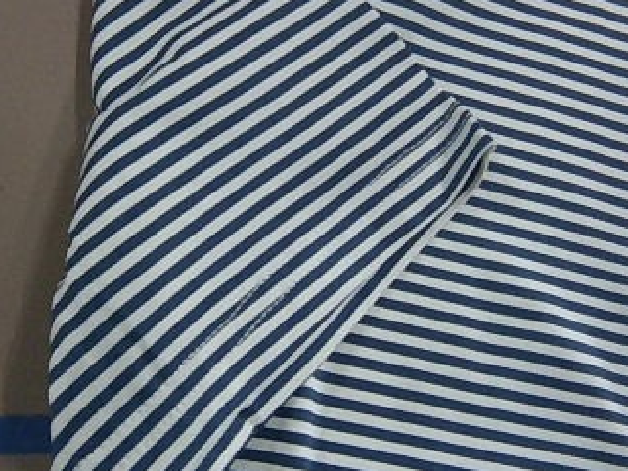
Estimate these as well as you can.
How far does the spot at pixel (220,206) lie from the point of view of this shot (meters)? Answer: 0.252m
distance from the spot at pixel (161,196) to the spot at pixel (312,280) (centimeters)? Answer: 4.8cm
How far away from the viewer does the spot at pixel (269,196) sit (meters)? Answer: 0.258m
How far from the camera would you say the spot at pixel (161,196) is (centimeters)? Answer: 24.6cm
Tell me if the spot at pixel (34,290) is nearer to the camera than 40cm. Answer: yes
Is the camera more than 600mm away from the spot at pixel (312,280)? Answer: no
